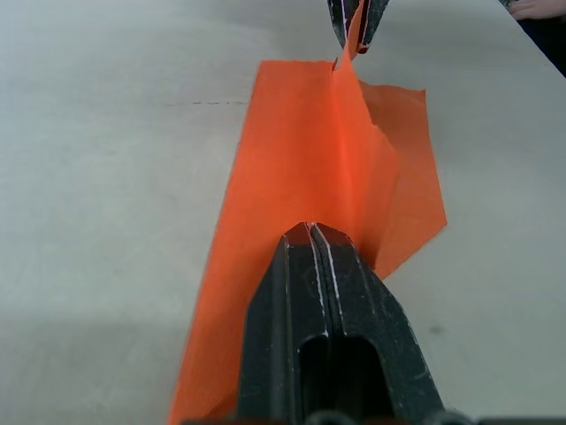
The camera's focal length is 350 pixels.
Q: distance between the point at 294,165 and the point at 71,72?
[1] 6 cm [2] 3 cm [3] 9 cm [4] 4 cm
[3]

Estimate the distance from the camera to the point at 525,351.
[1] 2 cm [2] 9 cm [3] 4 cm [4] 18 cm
[2]

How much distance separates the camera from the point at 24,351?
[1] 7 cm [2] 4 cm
[1]

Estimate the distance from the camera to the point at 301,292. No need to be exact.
7 cm

